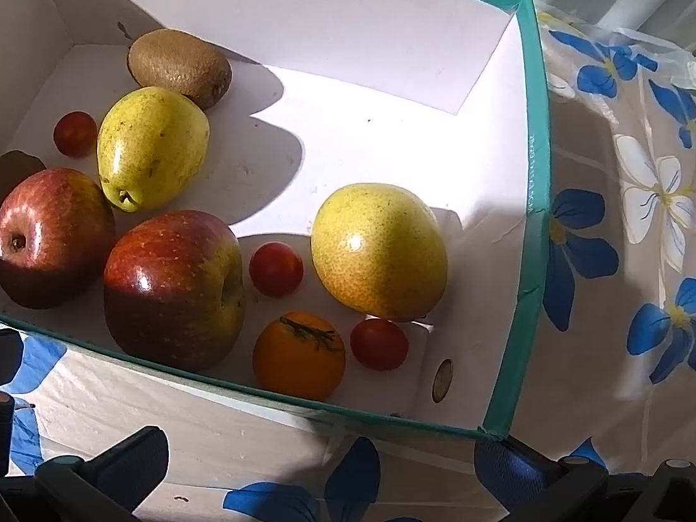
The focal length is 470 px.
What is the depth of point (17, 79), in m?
0.227
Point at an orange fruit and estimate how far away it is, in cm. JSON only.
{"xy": [297, 353], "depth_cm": 19.7}
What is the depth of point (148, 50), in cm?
22.8
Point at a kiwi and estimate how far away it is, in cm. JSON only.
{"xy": [167, 58], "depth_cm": 22.6}
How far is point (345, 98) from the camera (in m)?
0.269
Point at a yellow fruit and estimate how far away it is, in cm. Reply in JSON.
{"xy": [377, 246], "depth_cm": 19.3}
